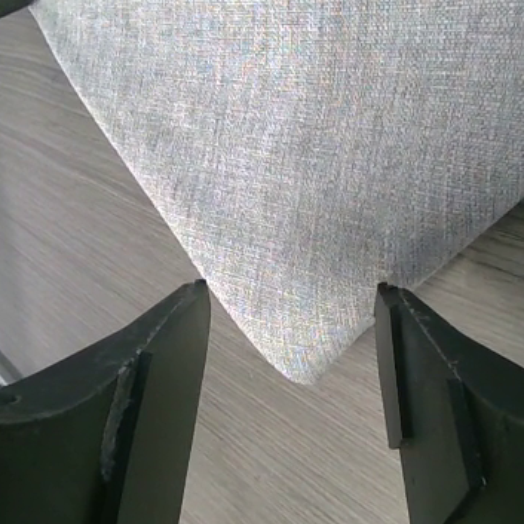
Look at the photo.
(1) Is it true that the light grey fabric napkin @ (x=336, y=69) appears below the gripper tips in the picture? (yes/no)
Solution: no
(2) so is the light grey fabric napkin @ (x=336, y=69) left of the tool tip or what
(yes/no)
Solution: no
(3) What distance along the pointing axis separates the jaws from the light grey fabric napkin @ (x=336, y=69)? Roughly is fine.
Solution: 2 in
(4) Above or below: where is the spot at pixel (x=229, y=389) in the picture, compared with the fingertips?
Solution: below
